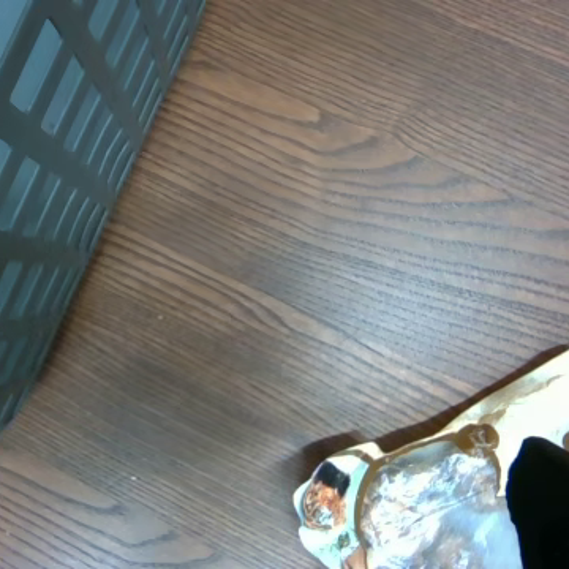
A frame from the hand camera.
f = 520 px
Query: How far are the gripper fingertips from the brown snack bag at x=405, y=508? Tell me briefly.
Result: 25.1 centimetres from the fingertips.
